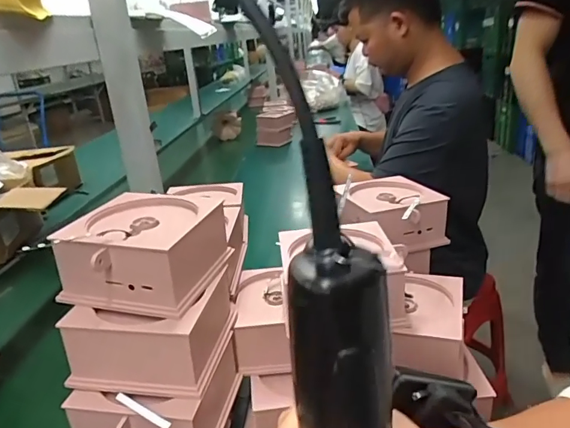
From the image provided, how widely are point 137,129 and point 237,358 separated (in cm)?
38.1

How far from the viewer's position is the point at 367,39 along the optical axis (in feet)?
3.399

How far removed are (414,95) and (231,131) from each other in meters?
0.921

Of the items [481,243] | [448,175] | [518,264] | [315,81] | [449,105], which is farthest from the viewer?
[315,81]

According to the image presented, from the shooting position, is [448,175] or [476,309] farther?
[476,309]

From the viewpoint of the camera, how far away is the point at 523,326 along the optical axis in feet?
5.273

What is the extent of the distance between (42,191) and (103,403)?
2.484 ft

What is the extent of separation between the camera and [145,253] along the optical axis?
0.328 m

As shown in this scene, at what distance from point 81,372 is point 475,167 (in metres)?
0.939

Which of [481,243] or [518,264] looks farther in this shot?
[518,264]

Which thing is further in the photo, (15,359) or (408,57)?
(408,57)

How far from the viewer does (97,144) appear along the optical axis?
4.687 ft

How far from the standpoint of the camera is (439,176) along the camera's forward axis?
996 mm

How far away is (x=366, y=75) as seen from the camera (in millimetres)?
2482

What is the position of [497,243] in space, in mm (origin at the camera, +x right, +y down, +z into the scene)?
(849, 116, 1831)

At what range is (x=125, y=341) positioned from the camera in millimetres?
334

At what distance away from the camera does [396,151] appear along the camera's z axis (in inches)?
37.11

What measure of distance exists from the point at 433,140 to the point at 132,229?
71.7 centimetres

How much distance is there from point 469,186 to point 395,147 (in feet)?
0.962

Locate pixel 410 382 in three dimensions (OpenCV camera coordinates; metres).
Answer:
(0.082, 0.109, 0.298)

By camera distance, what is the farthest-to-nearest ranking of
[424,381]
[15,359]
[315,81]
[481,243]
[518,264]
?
[315,81], [518,264], [481,243], [15,359], [424,381]

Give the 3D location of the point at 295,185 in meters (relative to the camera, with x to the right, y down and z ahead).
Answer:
(0.042, -0.115, 1.851)

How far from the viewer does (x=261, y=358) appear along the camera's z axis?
437mm
